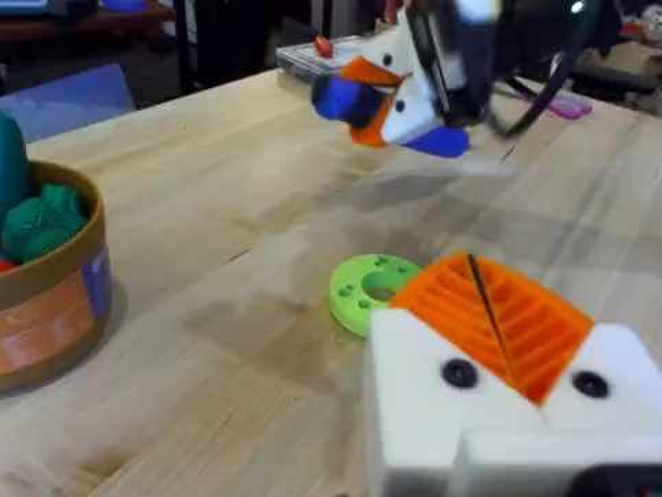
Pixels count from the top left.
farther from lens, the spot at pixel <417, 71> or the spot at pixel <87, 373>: The spot at pixel <417, 71>
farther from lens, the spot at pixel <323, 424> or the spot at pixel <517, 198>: The spot at pixel <517, 198>
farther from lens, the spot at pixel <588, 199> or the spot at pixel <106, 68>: The spot at pixel <106, 68>
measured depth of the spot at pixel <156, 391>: 33.3 centimetres
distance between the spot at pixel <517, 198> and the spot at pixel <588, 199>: 9.0 centimetres
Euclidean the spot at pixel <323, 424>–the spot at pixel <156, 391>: 11.2 centimetres
